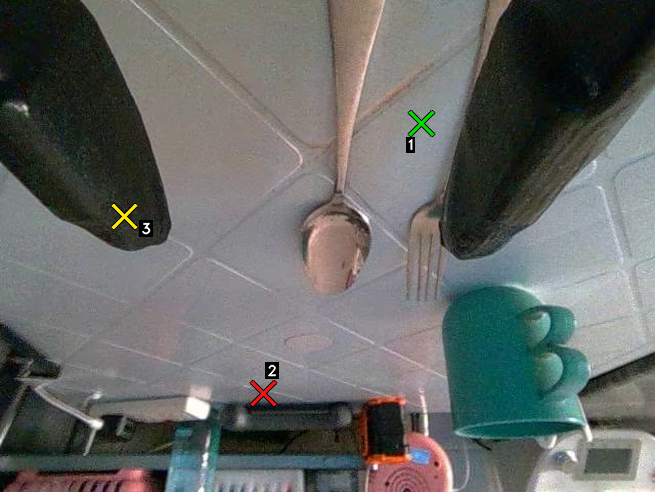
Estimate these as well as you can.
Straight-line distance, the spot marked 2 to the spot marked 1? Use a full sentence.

The segment joining the spot marked 2 and the spot marked 1 has a length of 0.474m.

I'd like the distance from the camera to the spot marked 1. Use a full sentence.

In this image, the depth of the spot marked 1 is roughly 0.166m.

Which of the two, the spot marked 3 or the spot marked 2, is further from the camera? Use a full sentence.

Of the pair the spot marked 3 and the spot marked 2, the one farther out is the spot marked 2.

